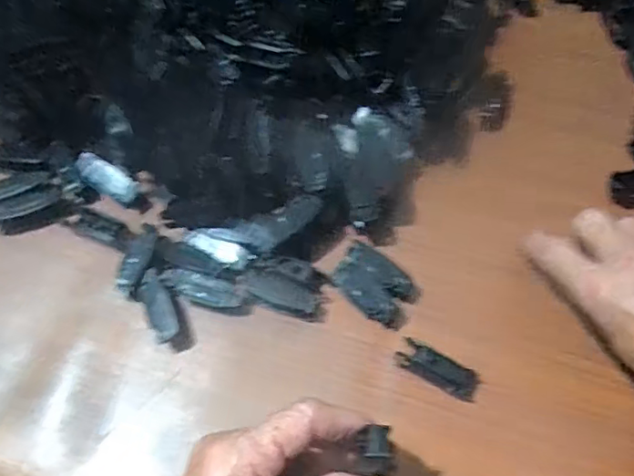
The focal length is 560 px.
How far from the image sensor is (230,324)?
0.359 metres

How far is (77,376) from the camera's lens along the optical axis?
347 mm

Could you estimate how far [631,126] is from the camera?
0.431 metres

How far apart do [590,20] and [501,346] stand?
1.010 feet

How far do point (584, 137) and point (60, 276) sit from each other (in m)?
0.394

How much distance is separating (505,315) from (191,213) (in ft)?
0.707

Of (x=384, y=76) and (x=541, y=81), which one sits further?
(x=541, y=81)

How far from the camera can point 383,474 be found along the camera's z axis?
0.254 m

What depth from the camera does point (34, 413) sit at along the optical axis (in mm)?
339

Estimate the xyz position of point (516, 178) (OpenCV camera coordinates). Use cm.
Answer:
(14.8, -4.4, 42.0)

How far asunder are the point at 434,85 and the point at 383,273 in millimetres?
161

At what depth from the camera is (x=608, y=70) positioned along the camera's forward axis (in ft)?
1.512

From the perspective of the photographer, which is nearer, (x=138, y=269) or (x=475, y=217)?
(x=138, y=269)

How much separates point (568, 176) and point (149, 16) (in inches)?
12.38

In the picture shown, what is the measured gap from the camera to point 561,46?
0.474m

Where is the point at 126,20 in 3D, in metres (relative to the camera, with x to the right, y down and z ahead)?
(-0.125, -0.142, 0.369)

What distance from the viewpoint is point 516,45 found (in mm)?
471

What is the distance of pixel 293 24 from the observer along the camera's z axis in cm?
38.1

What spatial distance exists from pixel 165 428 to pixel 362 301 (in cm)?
14.0

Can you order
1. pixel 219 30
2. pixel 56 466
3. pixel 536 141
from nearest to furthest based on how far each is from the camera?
pixel 56 466 → pixel 219 30 → pixel 536 141

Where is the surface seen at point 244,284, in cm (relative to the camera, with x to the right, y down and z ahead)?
(-4.6, 3.0, 36.2)

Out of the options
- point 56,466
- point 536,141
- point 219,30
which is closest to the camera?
point 56,466

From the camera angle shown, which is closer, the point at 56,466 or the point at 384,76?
the point at 56,466
